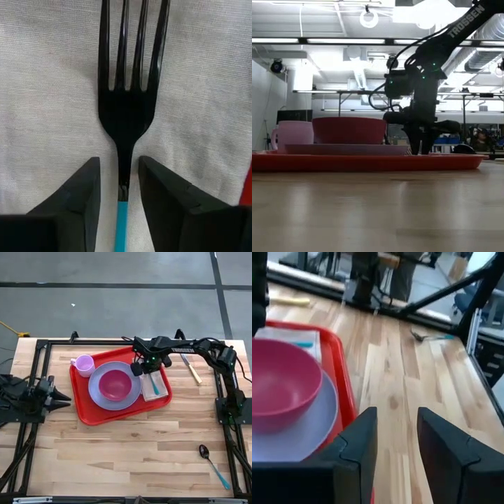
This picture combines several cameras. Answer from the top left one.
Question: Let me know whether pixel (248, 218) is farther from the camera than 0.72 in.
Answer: Yes.

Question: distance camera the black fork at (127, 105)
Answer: 4.1 in from the camera.

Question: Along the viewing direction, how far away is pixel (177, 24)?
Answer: Looks like 4.0 in.

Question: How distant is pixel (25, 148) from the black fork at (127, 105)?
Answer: The distance is about 2.3 in.

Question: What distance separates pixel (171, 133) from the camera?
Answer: That's 4.5 in.

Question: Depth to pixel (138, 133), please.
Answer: Looks like 4.2 in.

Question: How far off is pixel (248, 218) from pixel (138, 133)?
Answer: Best guess: 2.8 in.

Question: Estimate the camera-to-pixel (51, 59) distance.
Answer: That's 4.1 in.

